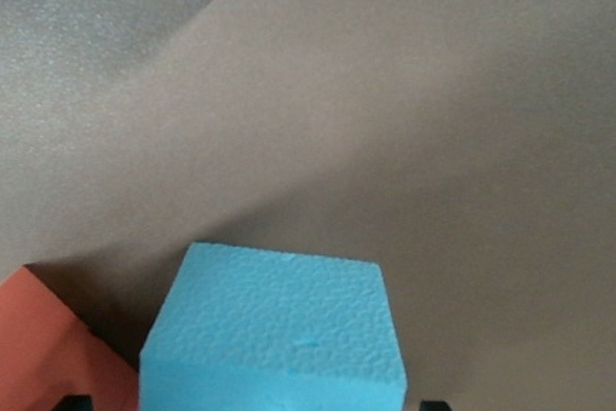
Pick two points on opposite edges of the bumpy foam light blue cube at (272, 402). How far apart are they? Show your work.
True size ≈ 5.7 cm
Edge pixels: (140, 395), (399, 410)
Apparent size = √((399 − 140)² + (410 − 395)²) = 259 px
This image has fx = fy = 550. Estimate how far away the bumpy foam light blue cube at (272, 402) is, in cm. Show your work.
Distance from the camera = focal length × true size / apparent size = 550 × 5.7 / 259 = 12.1 cm
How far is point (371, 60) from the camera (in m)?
0.15
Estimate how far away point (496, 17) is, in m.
0.14
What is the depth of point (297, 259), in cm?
16.9
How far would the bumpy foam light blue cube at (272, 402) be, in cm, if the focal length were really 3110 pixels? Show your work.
Distance from the camera = focal length × true size / apparent size = 3110 × 5.7 / 259 = 68.4 cm
